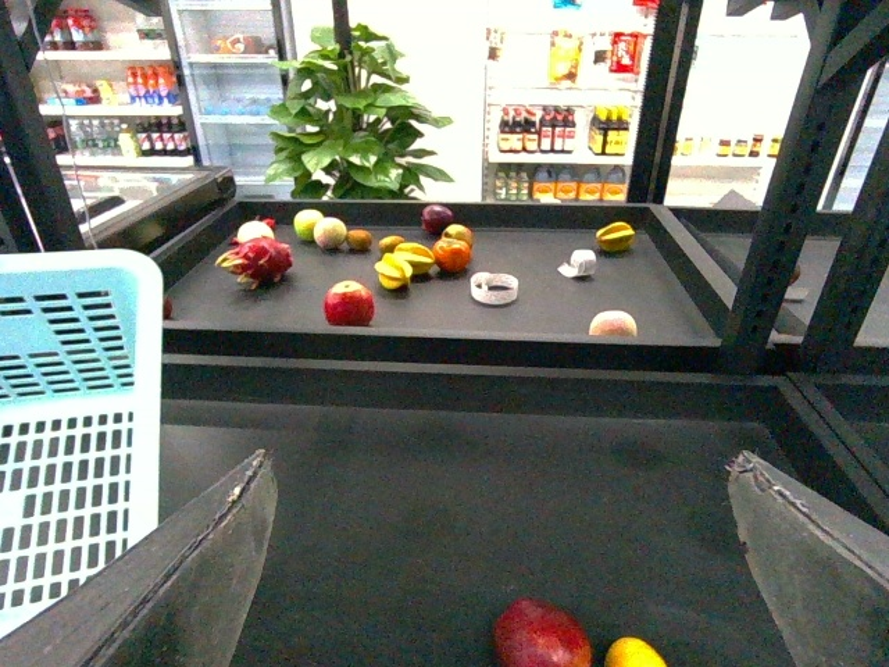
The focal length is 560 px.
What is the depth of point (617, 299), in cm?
112.4
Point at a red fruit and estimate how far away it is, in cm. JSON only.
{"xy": [541, 635], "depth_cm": 47.6}
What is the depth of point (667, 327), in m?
1.021
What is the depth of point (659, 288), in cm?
116.7
